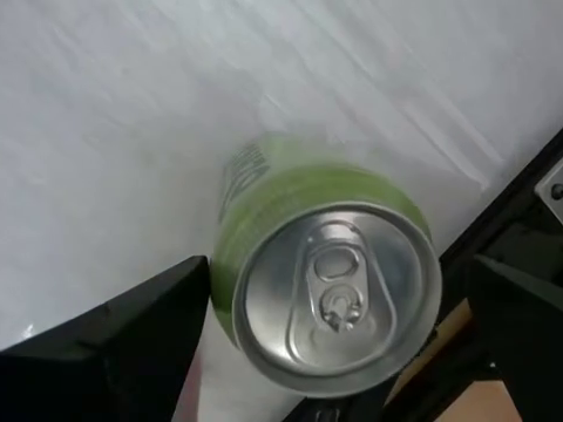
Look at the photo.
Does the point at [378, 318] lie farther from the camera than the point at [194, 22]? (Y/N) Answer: N
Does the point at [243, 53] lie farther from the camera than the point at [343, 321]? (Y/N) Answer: Y
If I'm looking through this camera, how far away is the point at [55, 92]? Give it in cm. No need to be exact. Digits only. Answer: 19
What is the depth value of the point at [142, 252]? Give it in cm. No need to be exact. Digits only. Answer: 21
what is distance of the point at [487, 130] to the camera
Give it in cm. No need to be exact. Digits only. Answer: 21
